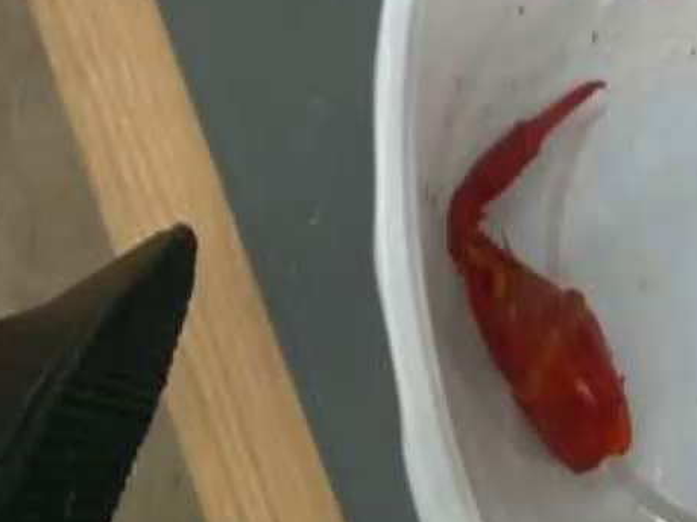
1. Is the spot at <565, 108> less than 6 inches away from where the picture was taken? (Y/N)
N
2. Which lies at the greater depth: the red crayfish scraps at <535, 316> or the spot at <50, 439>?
The red crayfish scraps at <535, 316> sits farther back.
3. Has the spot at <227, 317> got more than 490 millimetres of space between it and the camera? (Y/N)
N
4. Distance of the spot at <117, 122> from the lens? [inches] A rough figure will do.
Roughly 9 inches from the viewpoint.
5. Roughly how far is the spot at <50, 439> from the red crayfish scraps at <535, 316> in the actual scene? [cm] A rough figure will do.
About 13 centimetres, straight-line.
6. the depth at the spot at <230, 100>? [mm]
Its depth is about 221 millimetres.
